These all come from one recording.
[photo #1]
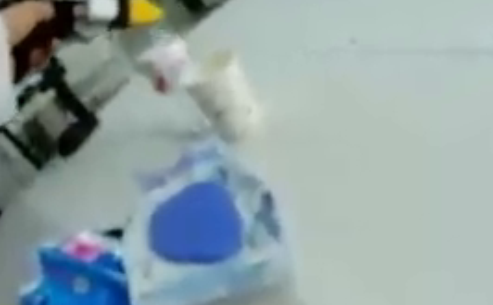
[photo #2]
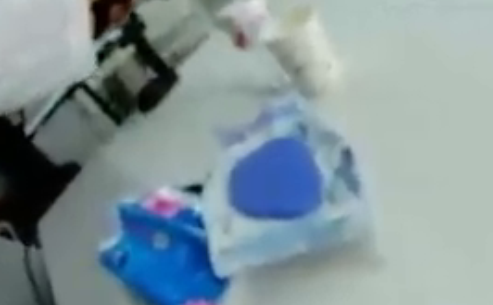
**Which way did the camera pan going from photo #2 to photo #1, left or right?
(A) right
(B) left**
A

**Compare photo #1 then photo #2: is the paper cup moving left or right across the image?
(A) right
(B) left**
A

